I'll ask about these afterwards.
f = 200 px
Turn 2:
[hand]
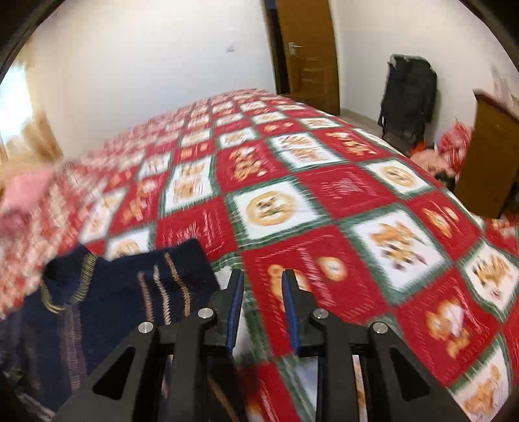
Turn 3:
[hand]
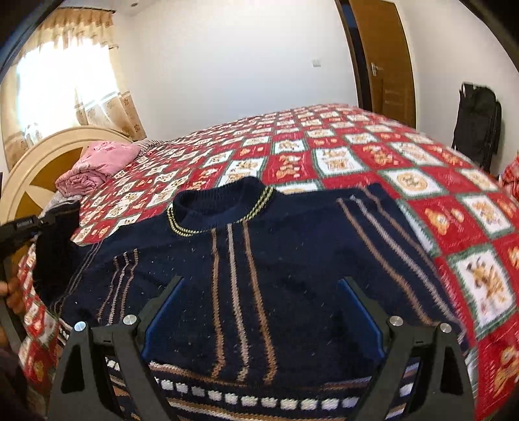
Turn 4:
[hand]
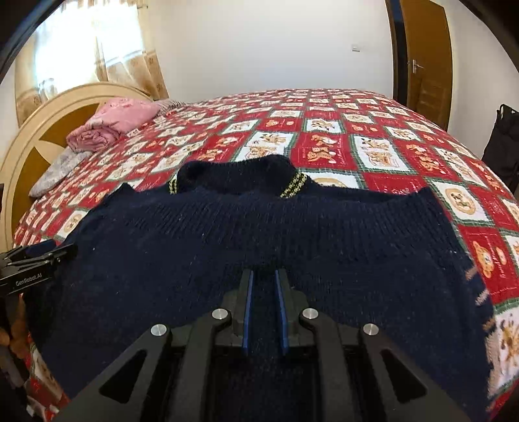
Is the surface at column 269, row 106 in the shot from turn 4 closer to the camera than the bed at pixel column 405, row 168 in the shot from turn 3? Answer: no
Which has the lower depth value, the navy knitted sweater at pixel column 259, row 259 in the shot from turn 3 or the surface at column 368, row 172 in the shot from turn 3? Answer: navy knitted sweater at pixel column 259, row 259 in the shot from turn 3
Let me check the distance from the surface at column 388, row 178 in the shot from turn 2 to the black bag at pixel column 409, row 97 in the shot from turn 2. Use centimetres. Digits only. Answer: 157.4
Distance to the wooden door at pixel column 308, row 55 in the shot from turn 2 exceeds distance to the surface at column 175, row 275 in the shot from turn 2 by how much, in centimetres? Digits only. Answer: 124.3
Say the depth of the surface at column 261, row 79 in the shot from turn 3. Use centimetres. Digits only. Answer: 161.9
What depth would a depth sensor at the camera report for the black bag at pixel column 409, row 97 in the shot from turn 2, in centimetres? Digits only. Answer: 101.0
